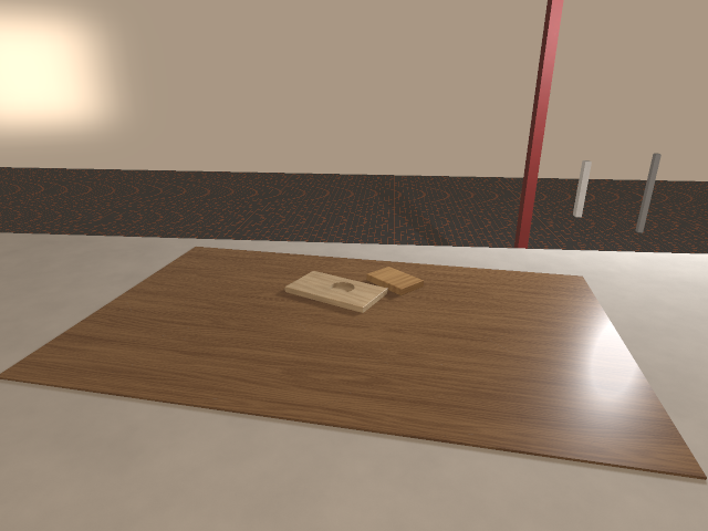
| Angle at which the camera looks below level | 22° |
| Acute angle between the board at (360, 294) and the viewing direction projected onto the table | 60° |
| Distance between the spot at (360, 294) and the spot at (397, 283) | 6 cm |
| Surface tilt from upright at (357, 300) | 88° |
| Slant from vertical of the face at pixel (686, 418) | 90° |
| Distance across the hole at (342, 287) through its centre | 4 cm |
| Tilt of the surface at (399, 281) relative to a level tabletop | 1° |
